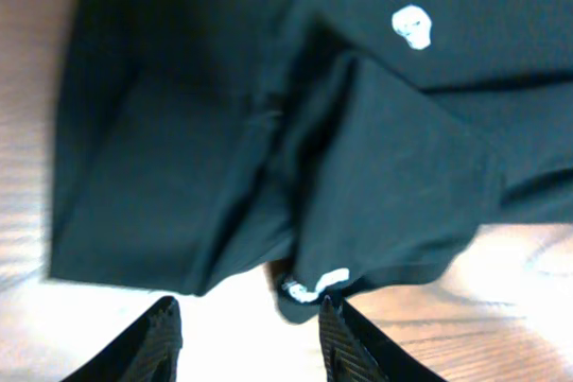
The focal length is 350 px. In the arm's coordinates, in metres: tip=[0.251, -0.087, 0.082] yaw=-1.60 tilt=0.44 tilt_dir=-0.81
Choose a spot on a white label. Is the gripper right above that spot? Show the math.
White label: at (335, 277)
Where the gripper would land: (193, 228)
Offset right in the image ~ 0.079 m
Offset up in the image ~ -0.031 m
Image right, in the arm's axes = (cos(yaw), sin(yaw)) = (cos(-1.60), sin(-1.60)) = (-0.029, -1.000)
Image up, in the arm's axes = (-sin(yaw), cos(yaw)) = (1.000, -0.029)
Move = offset right * image right + offset up * image up = 0.079 * (-0.029, -1.000) + (-0.031) * (1.000, -0.029) = (-0.033, -0.078) m
Target = tip + move = (0.251, -0.087) + (-0.033, -0.078) = (0.218, -0.165) m
Length of the move = sqrt((-0.033)**2 + (-0.078)**2) = 0.085 m
Lined up (within 0.02 m)? 0.085 >= 0.02, so no
